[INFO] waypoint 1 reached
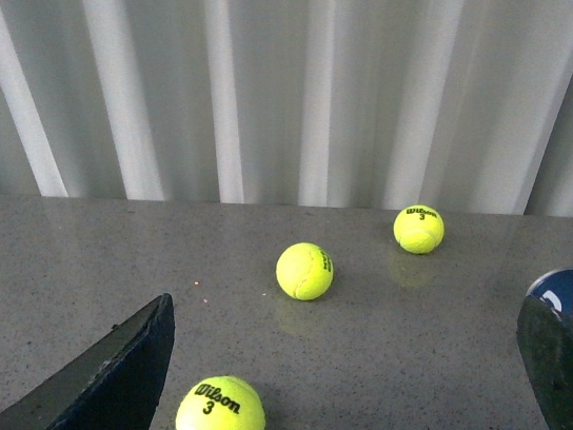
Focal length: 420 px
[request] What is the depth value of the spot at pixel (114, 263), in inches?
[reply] 22.0 inches
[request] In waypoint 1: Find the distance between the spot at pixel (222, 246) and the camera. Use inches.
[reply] 23.6 inches
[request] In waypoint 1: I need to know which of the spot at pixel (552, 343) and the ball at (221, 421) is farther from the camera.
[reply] the ball at (221, 421)
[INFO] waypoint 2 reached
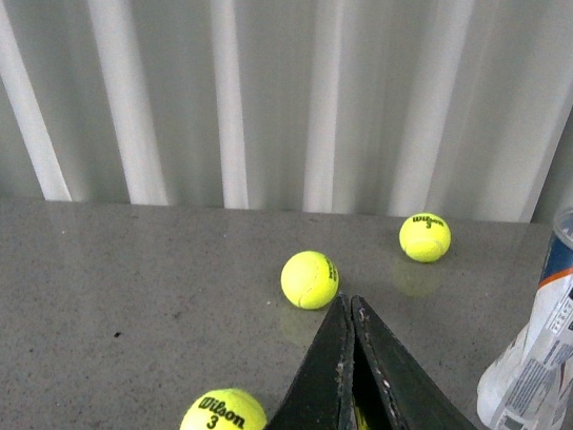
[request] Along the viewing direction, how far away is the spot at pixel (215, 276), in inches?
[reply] 21.5 inches
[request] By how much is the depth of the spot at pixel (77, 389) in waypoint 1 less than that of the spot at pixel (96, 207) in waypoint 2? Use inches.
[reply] 24.5 inches
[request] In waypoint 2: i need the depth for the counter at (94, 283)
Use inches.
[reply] 20.8 inches
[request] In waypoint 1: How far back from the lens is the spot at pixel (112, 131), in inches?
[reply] 26.0 inches
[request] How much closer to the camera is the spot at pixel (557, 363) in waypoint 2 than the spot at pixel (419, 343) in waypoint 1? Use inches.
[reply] 6.5 inches
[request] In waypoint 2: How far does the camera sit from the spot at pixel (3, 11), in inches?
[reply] 21.4 inches
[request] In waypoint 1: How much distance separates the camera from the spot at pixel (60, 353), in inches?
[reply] 16.7 inches
